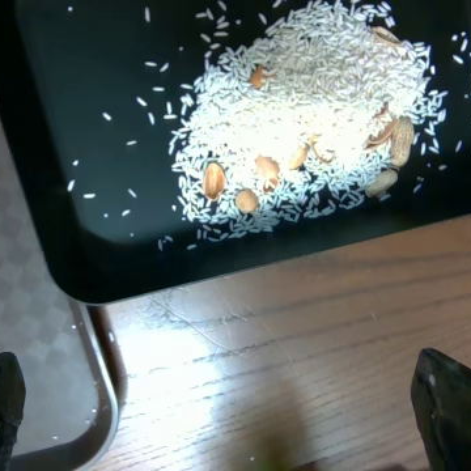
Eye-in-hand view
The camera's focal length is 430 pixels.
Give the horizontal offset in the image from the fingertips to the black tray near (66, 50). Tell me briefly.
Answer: Best guess: 8.2 cm left.
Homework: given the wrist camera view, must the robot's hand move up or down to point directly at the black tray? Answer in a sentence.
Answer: Shift up.
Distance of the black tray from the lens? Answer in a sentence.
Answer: It's roughly 23.7 cm from the lens.
